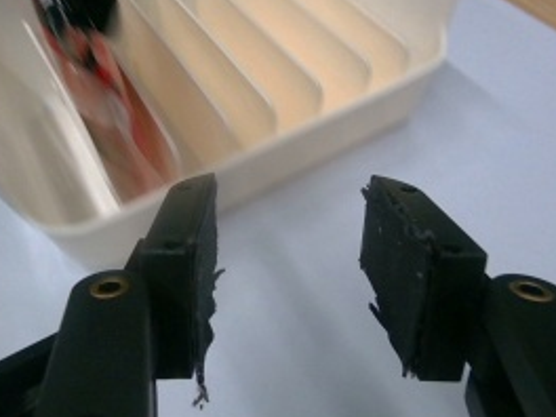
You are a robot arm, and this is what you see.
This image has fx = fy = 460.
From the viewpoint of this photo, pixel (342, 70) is 23.3 centimetres away.
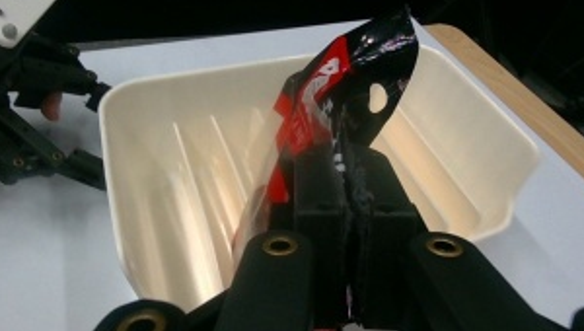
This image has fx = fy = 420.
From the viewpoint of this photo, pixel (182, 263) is 27.1 centimetres away.
